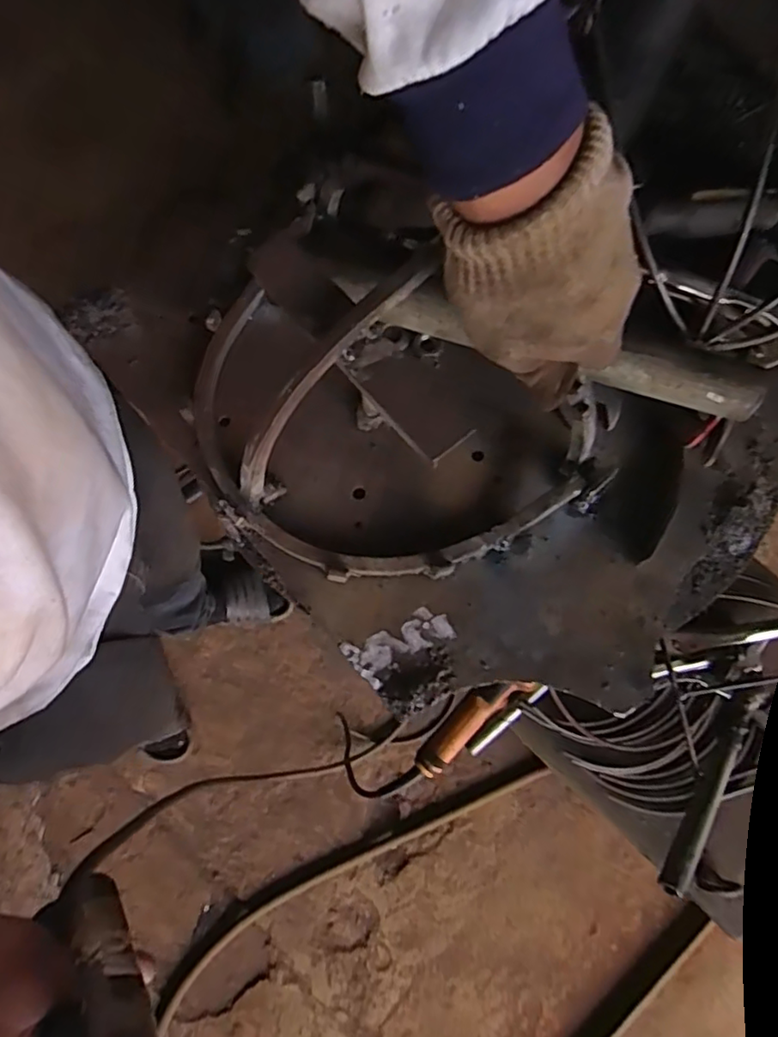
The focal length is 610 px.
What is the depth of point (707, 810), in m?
0.546
